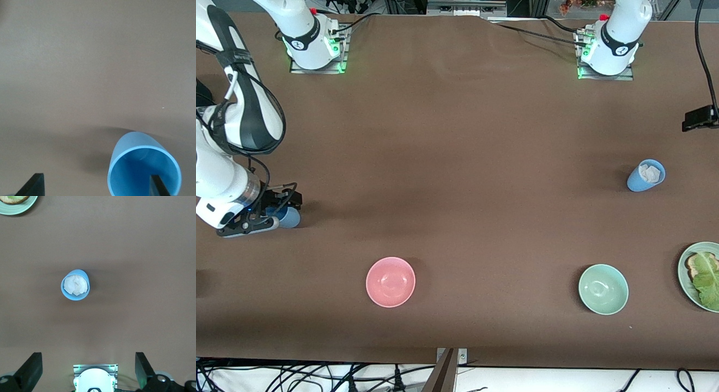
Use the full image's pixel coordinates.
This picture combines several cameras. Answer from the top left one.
side shift to align with the empty blue cup at (144,171) (inches; positive means right): 2.5
depth at the empty blue cup at (144,171) (inches): 10.8
